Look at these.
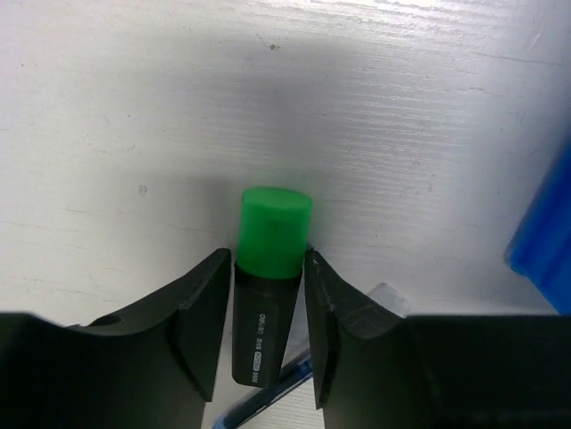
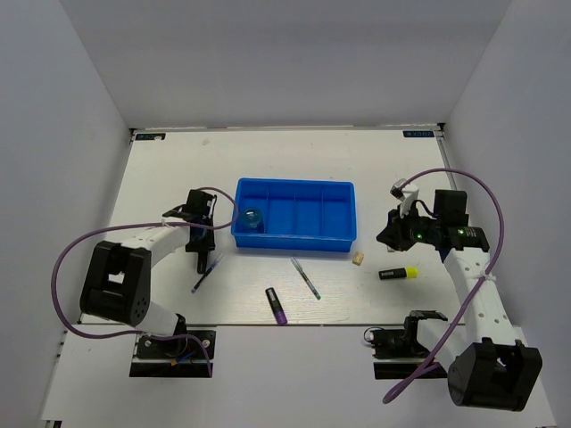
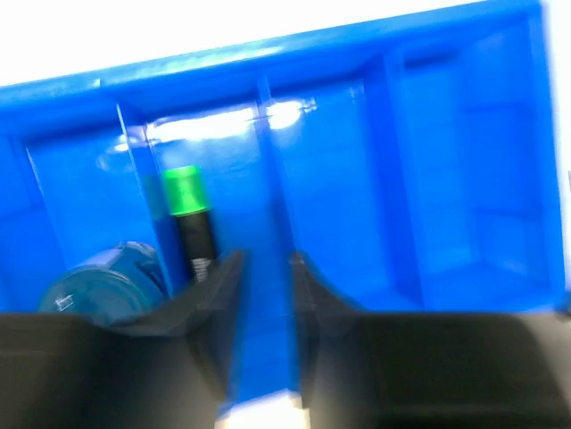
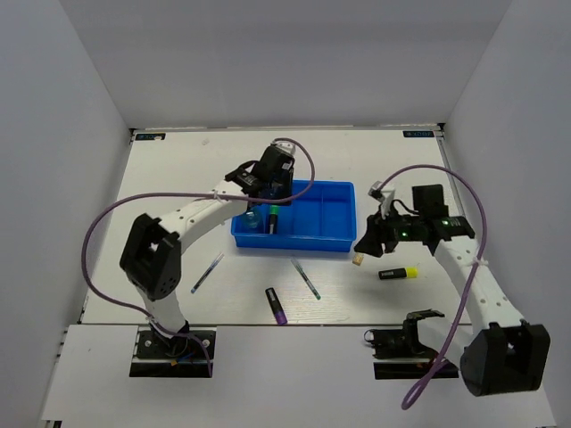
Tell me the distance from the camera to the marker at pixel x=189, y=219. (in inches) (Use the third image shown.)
~9.8in
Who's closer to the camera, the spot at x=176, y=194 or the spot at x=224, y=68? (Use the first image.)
the spot at x=224, y=68
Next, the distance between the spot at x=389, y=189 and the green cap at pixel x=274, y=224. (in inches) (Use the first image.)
~1.8in
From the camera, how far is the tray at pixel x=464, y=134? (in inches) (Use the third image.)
~11.2in
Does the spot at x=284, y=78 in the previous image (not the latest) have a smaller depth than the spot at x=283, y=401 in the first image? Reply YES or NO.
NO
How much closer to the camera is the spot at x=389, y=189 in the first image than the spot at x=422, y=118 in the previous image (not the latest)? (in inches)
5.9in
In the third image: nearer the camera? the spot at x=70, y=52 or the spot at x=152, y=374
the spot at x=152, y=374
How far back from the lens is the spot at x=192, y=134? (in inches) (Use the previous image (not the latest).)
~10.1in
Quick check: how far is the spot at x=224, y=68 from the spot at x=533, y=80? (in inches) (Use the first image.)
~4.0in
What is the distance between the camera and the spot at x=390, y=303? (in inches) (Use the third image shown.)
~10.7in
